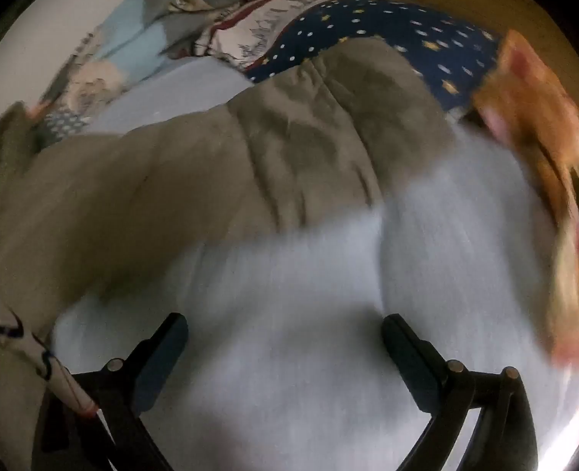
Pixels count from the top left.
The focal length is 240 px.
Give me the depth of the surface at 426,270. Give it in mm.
121 millimeters from the camera.
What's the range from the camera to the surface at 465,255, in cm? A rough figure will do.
Somewhere near 12 centimeters.
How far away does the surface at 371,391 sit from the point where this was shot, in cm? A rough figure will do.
The depth is 9 centimeters.
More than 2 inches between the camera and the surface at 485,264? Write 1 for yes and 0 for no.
1
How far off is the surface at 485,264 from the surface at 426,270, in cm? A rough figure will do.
roughly 5 centimeters
